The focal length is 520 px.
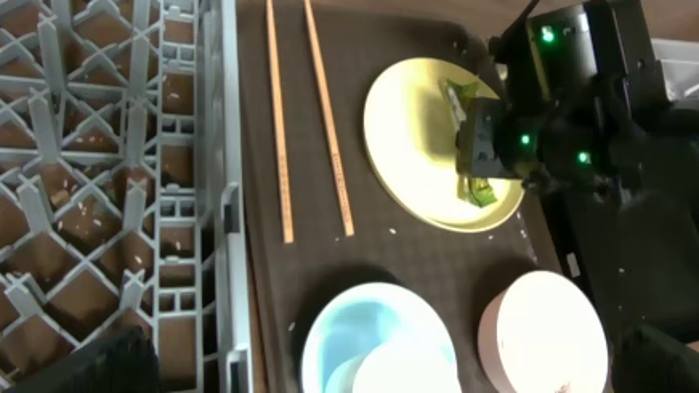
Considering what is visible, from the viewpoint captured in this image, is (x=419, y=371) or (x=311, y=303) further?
(x=311, y=303)

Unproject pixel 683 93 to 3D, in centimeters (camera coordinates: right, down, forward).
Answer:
(47.8, -14.6, 70.7)

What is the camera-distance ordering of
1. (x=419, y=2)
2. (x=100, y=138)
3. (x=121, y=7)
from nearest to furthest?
(x=100, y=138)
(x=121, y=7)
(x=419, y=2)

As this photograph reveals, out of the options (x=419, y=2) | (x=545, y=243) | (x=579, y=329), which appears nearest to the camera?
(x=579, y=329)

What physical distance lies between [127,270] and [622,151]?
331 millimetres

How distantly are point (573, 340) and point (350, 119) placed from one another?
0.290m

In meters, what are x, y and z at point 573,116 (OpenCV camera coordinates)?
(0.149, -0.053, 0.337)

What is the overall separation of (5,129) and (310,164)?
0.222 metres

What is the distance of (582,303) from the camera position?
0.473 meters

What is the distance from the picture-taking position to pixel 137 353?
97 mm

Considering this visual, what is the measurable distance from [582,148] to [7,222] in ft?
1.252

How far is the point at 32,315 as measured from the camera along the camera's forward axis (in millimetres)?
338

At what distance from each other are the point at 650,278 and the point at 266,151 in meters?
0.448

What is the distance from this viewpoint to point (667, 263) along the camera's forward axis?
0.593m

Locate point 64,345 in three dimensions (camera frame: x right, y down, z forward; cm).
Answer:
(-17.8, 9.3, 34.1)

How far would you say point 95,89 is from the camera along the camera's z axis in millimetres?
393

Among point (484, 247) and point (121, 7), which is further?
point (484, 247)

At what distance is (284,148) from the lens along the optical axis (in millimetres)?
446

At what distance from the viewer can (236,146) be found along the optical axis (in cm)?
33.1

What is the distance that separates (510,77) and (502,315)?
210 millimetres

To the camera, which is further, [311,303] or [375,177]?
[375,177]

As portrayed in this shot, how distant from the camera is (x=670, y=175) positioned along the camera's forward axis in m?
0.286

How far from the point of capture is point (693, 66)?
0.661 m
